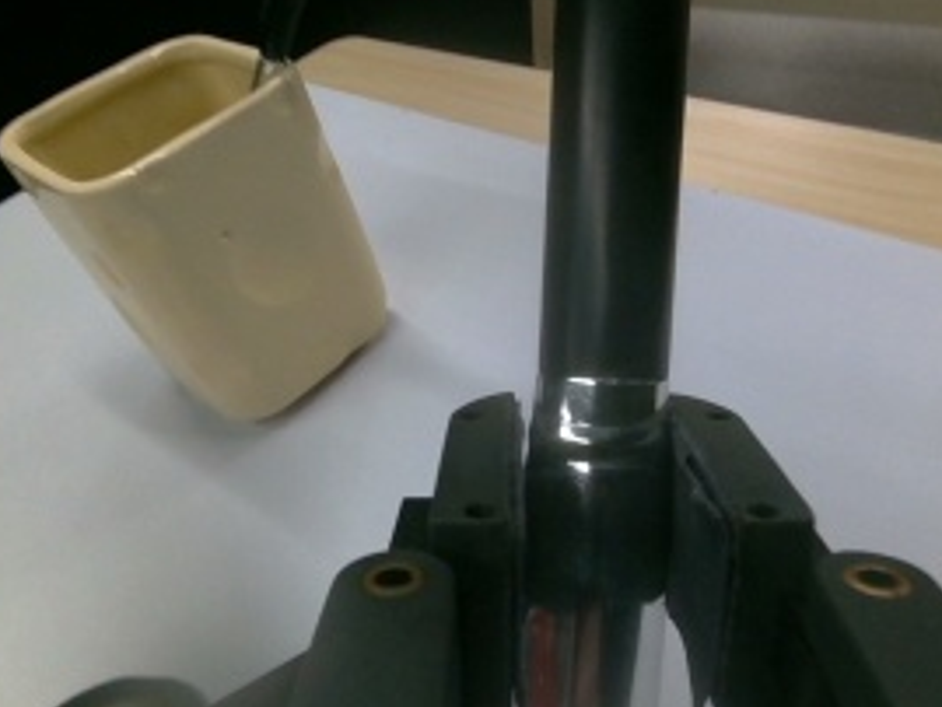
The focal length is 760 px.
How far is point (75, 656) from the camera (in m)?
0.236
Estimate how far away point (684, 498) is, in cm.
7.5
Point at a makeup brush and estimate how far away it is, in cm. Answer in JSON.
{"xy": [614, 204], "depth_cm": 7.5}
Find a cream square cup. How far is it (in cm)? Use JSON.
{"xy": [208, 239], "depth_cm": 23.1}
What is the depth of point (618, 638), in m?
0.079
